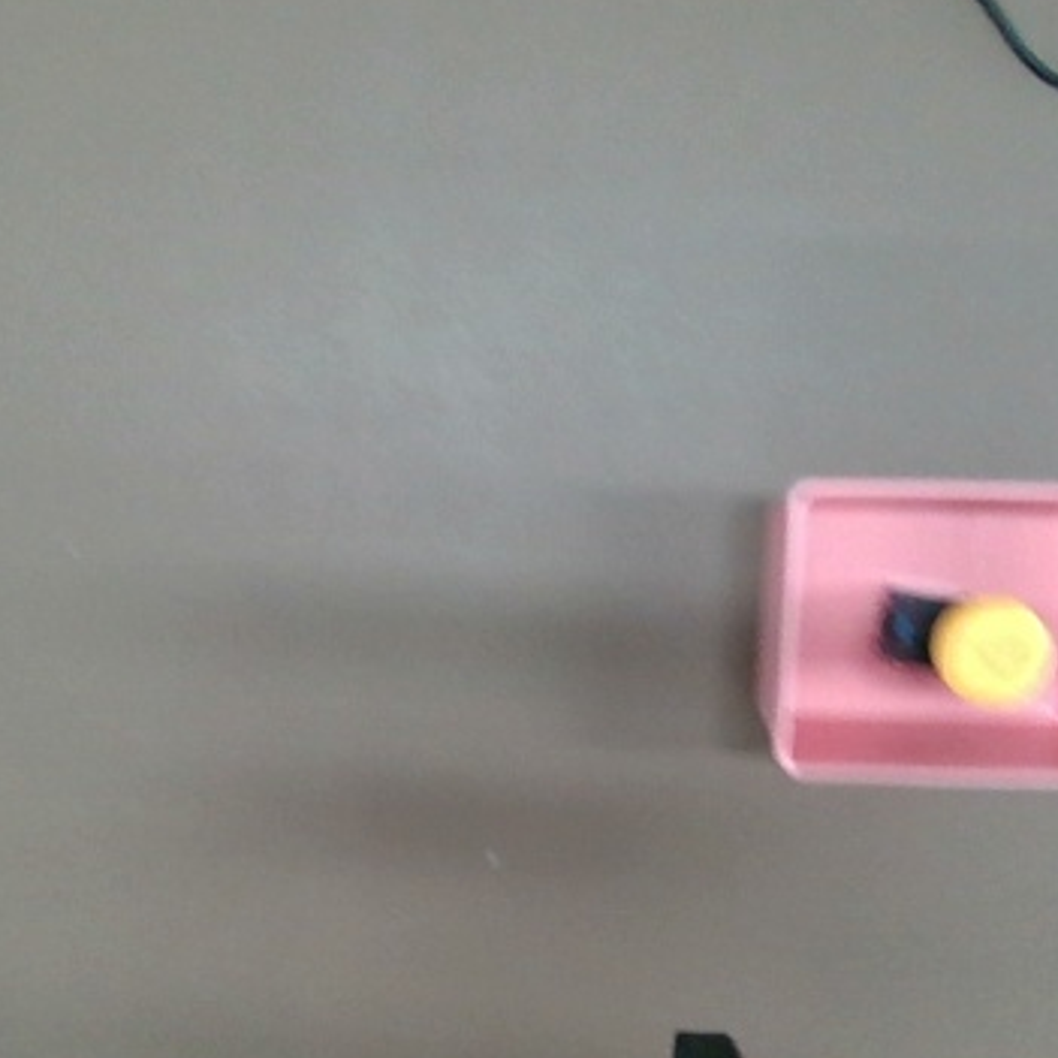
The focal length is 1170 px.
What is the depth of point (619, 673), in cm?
50.7
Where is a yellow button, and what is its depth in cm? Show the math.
Pixel: (990, 646)
Endpoints: (929, 652), (1053, 652)
Apparent size = 1053 - 929 = 124 px
True size ≈ 4.3 cm
Depth = focal length * true size / apparent size = 1170 * 4.3 / 124 = 40.6 cm
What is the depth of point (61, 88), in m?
0.49
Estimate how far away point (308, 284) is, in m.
0.49
